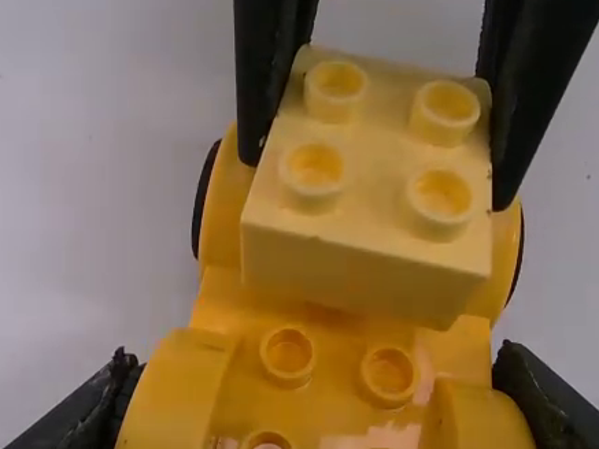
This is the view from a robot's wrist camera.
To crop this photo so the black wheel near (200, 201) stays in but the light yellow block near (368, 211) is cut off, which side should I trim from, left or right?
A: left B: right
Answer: B
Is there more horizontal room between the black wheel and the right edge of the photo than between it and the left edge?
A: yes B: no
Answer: A
